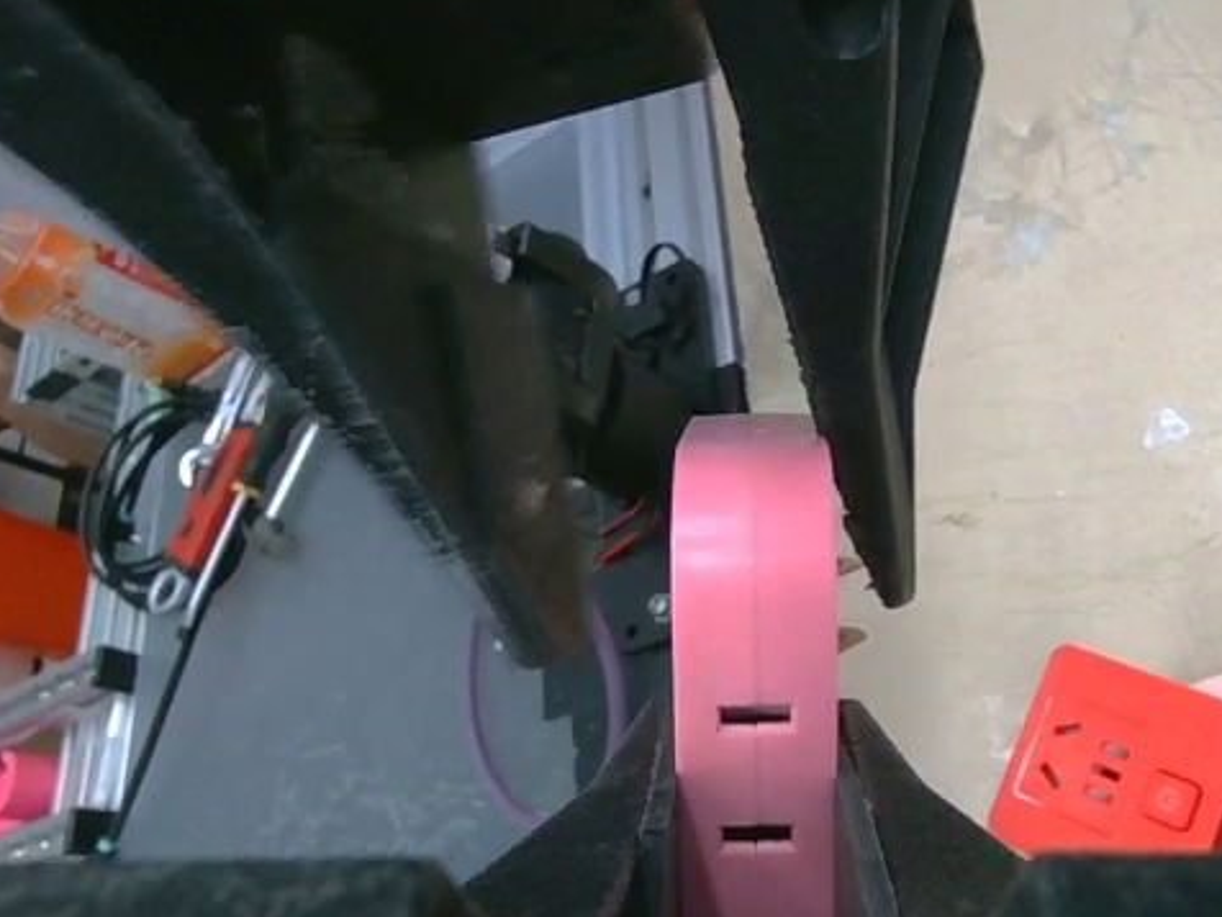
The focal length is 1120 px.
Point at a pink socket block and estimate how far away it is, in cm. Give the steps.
Position in the image: (753, 468)
Edge pixels: (675, 712), (834, 710)
Apparent size = sqrt((834 - 675)^2 + (712 - 710)^2) = 159 px
Actual size ≈ 1.6 cm
Distance from the camera = focal length * actual size / apparent size = 1120 * 1.6 / 159 = 11.3 cm
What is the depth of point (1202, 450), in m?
0.406
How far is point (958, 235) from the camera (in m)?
0.499
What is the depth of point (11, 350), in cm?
188.0
